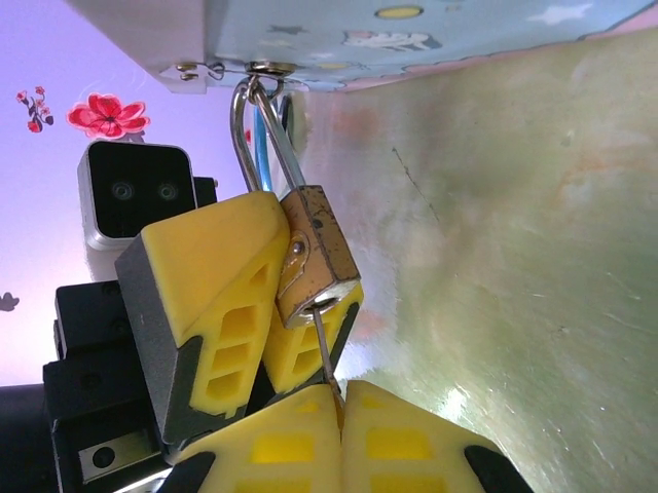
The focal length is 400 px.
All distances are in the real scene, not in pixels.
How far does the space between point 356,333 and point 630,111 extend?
0.497ft

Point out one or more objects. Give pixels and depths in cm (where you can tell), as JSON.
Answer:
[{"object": "padlock", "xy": [317, 252], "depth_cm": 9.0}, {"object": "key", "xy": [326, 350]}]

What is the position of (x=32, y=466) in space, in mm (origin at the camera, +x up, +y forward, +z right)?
(-86, 156, -117)

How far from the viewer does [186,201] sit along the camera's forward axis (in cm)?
17.7

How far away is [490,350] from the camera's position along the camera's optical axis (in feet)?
0.316

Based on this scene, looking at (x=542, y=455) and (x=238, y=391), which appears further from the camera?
(x=238, y=391)

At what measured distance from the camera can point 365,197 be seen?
17.1cm

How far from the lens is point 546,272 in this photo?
0.256 ft

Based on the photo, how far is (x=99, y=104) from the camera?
0.642m

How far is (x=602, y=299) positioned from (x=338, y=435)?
0.050m

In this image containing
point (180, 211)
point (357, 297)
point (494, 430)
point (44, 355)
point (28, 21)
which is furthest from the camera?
point (44, 355)

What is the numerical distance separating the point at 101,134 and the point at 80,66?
10.6 centimetres

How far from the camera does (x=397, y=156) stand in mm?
138

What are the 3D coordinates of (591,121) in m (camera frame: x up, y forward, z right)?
(0.021, 0.066, 0.044)

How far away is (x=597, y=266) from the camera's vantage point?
0.067 m

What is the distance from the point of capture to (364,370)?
0.186 meters

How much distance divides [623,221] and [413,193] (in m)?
0.070

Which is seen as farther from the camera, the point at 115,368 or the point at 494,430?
the point at 115,368
